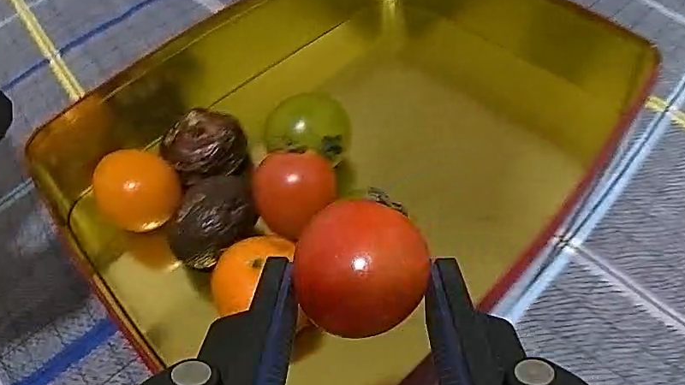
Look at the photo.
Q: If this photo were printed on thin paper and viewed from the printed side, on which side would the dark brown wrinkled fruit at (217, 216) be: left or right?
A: left
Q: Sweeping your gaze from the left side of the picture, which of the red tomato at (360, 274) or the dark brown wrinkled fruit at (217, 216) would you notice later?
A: the red tomato
